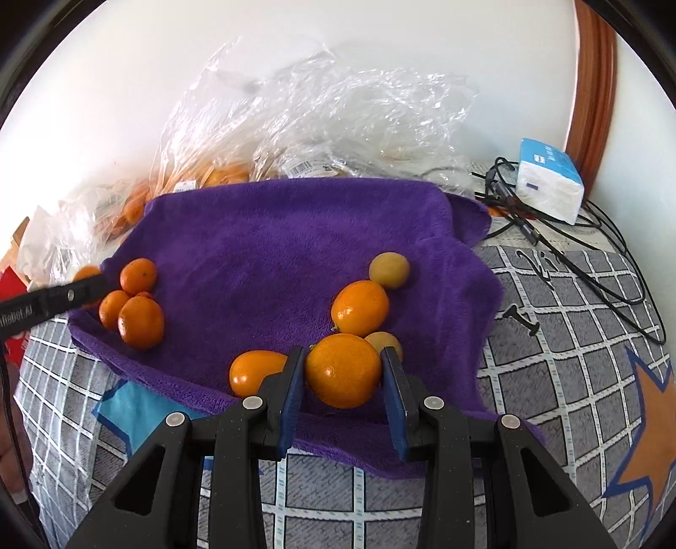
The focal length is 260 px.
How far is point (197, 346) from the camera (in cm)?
16.5
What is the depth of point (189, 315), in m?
0.18
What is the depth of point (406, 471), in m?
0.10
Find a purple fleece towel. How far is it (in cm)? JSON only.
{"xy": [275, 254], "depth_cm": 21.7}
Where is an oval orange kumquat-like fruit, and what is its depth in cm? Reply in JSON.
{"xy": [343, 370], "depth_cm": 10.2}
